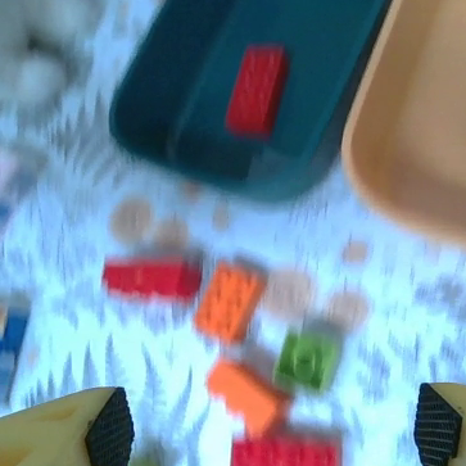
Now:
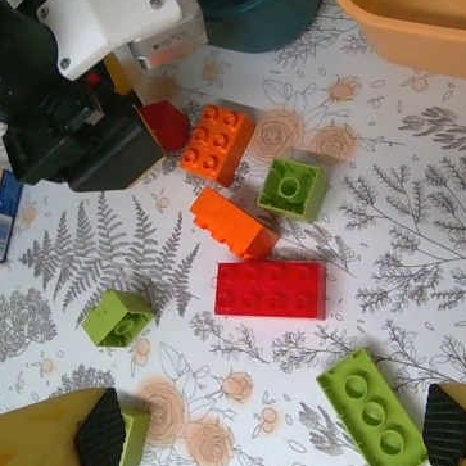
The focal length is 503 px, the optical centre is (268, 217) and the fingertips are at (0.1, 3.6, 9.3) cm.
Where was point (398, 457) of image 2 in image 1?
out of view
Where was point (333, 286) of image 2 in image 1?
[349, 464]
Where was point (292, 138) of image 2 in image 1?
[304, 299]
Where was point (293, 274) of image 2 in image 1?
[310, 458]
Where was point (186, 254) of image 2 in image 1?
[197, 415]
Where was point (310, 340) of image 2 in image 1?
out of view
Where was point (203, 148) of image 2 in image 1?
[216, 311]
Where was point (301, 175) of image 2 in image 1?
[315, 344]
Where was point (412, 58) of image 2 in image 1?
[423, 228]
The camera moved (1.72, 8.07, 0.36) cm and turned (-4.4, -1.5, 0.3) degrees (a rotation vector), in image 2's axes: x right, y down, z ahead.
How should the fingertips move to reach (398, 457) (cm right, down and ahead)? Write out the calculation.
Match in image 1: out of view, so can't triangulate
Estimated depth ≈ 25.3 cm
Right of the camera = (x - centre x) · depth / focal length = (398 - 268) · 25.3 / 503 = 6.5 cm
Down from the camera = (y - centre y) · depth / focal length = (457 - 217) · 25.3 / 503 = 12.1 cm
Offset = (right, down, depth) - fingertips = (6.5, 12.1, 25.3) - (0.1, 3.6, 9.3) = (6.4, 8.5, 16.0) cm
Would closing now pinch that exact spot? no
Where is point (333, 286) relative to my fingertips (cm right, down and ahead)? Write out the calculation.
Match in image 1: (349, 464)
Lens distortion: small
Without the rotation = (349, 464) rotated by (4.4, 1.5, -0.3) degrees = (361, 418)
Parallax in y = 418 - 286 = 132 px
Pixels from centre = 418 - 217 = 201 px
Depth = (focal length · move down - pixels from centre · move ahead) / parallax = (503 · 8.07 - 201 · 0.36) / 132 = (4059.21 - 72.36) / 132 = 3986.85 / 132 = 30.2 cm
Right of the camera = (x - centre x) · depth / focal length = (333 - 268) · 30.2 / 503 = 3.9 cm
Down from the camera = (y - centre y) · depth / focal length = (286 - 217) · 30.2 / 503 = 4.1 cm
Offset = (right, down, depth) - fingertips = (3.9, 4.1, 30.2) - (0.1, 3.6, 9.3) = (3.8, 0.5, 20.9) cm
Would closing now pinch that exact spot? no
